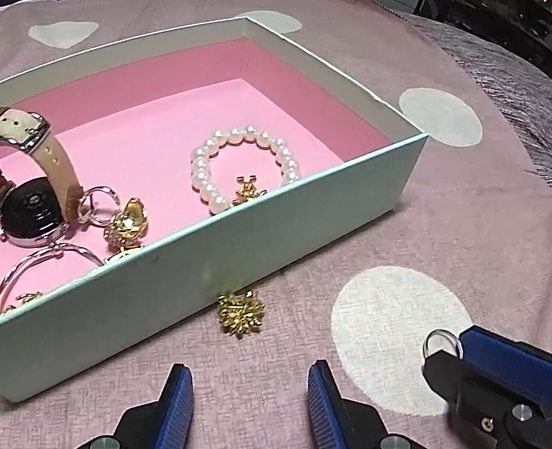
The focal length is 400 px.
[INFO] the point at x=372, y=442 depth: 3 in.
[INFO] front-most of the point at x=271, y=196, the point at x=125, y=147: The point at x=271, y=196.
[INFO] range to the point at x=76, y=125: 8 in.
[INFO] the point at x=95, y=34 observed depth: 12 in.
[INFO] depth at the point at x=461, y=405: 5 in.
[INFO] the point at x=461, y=405 to the point at x=95, y=34 dist: 15 in.
[INFO] depth reading for the point at x=143, y=185: 7 in.
[INFO] Euclidean distance the point at x=143, y=185 to the point at x=372, y=442: 6 in.
